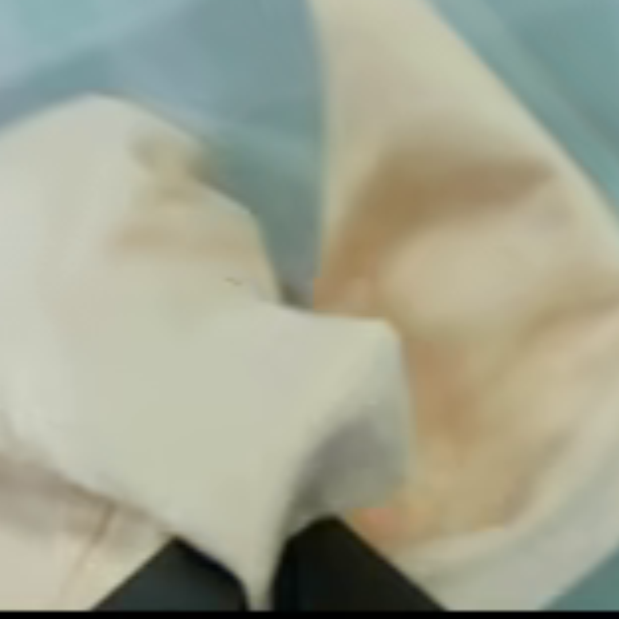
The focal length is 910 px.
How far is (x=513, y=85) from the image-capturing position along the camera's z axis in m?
0.230

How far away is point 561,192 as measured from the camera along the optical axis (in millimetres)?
227

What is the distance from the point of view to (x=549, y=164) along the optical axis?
0.742ft

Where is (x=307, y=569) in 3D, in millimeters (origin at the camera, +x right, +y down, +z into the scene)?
(0, 42, 148)

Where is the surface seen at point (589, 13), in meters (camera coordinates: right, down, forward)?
(0.065, -0.069, 0.218)

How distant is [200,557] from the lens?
0.148 meters

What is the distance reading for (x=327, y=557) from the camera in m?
0.150

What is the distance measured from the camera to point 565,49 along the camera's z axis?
22.4 centimetres

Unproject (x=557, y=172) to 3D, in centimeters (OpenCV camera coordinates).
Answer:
(6.0, -3.3, 22.6)

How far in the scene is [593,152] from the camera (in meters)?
0.226

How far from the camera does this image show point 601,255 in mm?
226

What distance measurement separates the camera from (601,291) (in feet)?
0.746
